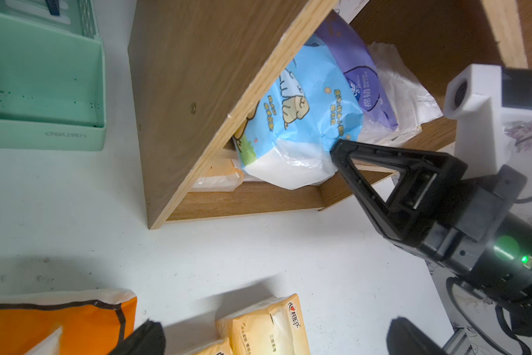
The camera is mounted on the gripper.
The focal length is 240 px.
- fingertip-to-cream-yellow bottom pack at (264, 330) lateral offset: 15 millimeters to the left
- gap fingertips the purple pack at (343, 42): 250 millimeters
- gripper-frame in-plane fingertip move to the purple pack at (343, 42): 66 millimeters to the right / 110 millimeters up
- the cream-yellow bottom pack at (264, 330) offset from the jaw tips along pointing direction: 109 millimeters
